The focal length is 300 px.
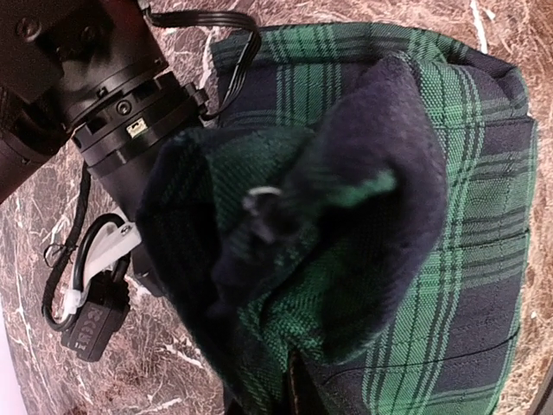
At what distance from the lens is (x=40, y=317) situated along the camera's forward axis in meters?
0.298

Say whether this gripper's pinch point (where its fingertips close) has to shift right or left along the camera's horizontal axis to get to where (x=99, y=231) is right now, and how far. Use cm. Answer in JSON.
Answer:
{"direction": "left", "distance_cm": 8.2}

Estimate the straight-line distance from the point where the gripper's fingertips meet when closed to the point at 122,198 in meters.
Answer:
0.089

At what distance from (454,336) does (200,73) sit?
267 mm

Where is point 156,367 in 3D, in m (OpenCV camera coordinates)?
(-0.107, 0.152, 0.241)

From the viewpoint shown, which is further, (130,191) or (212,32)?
(212,32)

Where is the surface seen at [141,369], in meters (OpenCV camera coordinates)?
(-0.128, 0.160, 0.247)

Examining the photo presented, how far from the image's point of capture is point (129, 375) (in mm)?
253

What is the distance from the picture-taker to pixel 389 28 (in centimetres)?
14.0

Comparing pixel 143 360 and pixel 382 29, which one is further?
pixel 143 360

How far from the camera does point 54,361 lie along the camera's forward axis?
0.970 feet

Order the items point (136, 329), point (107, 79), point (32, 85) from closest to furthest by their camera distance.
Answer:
point (32, 85) < point (107, 79) < point (136, 329)

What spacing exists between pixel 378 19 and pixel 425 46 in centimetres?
6.4

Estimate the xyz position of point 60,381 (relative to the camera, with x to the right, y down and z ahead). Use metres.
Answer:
(-0.296, 0.245, 0.297)

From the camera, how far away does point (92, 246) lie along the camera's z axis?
0.120m

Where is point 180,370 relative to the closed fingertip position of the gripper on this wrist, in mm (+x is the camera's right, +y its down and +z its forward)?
(-83, 93, 141)

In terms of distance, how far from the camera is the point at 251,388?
6.8 centimetres

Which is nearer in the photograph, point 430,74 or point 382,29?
point 430,74

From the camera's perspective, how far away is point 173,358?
23.5 centimetres

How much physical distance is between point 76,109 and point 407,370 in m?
0.224

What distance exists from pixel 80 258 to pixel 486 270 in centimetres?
22.1

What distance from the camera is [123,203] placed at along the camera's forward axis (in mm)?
116

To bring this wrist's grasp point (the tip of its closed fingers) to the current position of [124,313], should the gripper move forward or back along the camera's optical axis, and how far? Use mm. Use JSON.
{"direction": "forward", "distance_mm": 37}

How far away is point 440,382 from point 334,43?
0.227 m

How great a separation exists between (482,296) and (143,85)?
0.216 metres

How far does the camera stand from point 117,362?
0.841ft

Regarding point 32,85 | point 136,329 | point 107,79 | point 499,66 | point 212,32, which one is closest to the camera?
point 32,85
